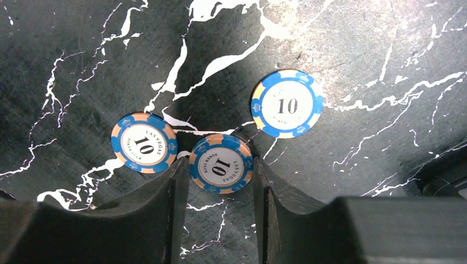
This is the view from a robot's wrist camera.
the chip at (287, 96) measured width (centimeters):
4
